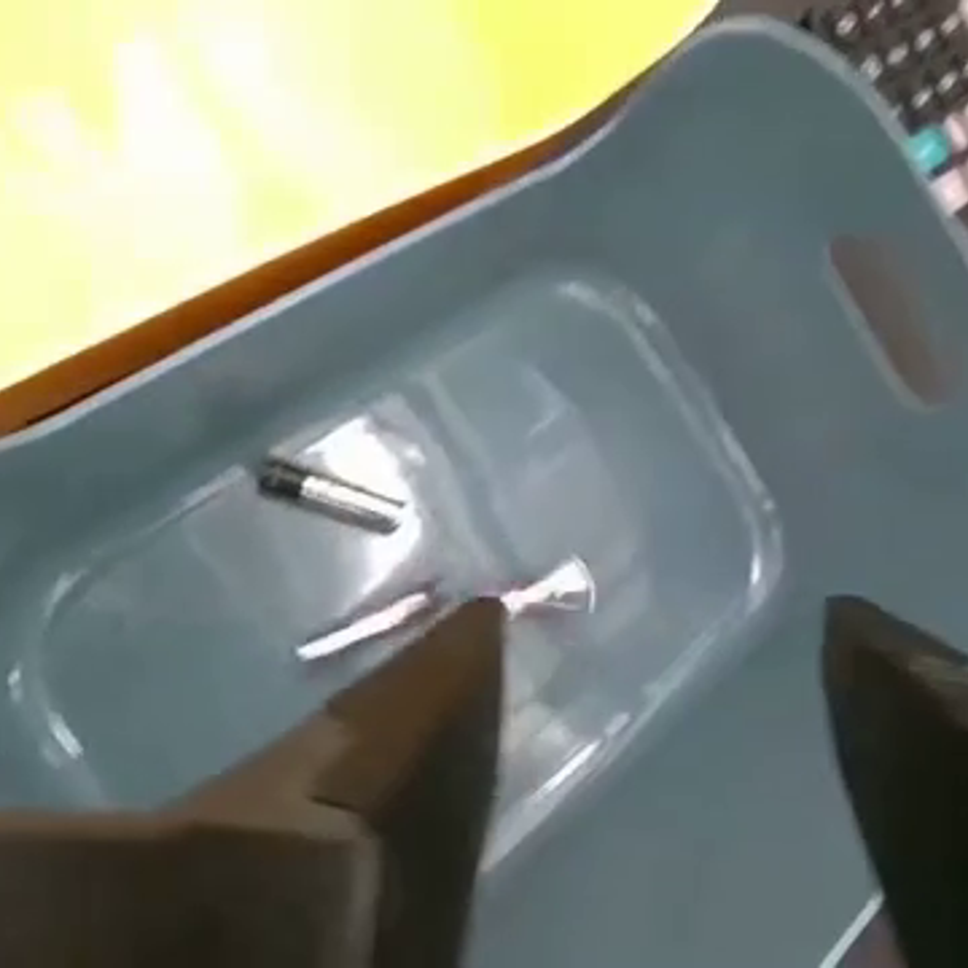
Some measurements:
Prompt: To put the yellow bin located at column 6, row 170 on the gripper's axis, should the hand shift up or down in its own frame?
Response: up

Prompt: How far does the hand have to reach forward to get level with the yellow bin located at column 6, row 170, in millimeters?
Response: 162

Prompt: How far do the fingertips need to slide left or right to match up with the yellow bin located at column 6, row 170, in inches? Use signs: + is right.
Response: -6.7

